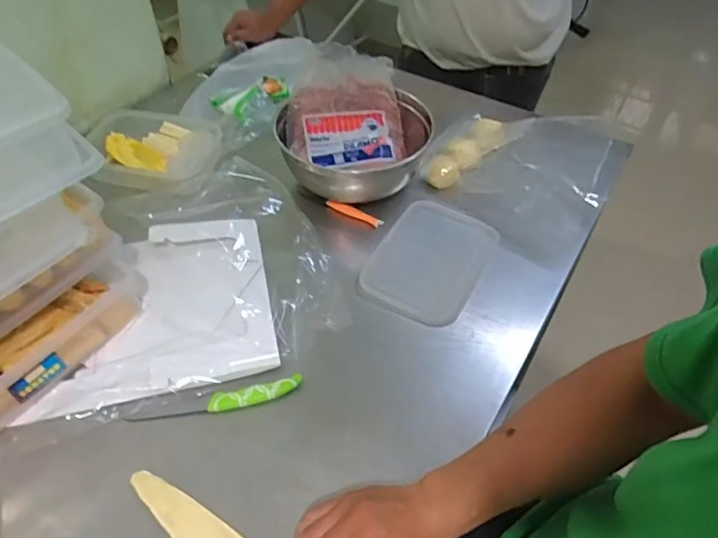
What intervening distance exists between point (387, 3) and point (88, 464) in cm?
229.0

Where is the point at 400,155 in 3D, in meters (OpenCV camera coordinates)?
(0.066, -0.179, 0.831)

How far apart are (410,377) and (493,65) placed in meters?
0.897

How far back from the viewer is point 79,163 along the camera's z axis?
1.628 ft

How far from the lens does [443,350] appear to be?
628 millimetres

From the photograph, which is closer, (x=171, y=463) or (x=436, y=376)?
(x=171, y=463)

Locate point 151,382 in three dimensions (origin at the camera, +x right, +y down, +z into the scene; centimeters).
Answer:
(-22.9, 12.6, 58.4)

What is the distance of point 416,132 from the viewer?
33.50 inches

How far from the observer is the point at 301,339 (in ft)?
1.933

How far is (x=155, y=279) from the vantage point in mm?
690

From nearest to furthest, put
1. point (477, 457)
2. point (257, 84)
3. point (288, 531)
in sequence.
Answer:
point (477, 457) → point (288, 531) → point (257, 84)

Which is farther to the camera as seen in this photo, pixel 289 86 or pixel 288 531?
pixel 289 86

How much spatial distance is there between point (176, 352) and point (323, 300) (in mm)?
182

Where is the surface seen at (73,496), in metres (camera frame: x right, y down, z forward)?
(-0.278, 0.222, 0.514)

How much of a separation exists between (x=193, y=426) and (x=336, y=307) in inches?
8.18

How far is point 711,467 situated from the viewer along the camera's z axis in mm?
252

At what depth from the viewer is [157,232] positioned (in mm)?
713

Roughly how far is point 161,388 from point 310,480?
193mm

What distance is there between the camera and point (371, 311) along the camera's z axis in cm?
65.0

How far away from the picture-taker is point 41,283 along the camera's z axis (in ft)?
1.918

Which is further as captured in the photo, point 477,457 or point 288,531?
point 288,531

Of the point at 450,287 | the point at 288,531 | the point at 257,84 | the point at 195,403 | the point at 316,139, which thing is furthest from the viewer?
the point at 257,84

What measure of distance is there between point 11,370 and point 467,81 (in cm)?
111.8
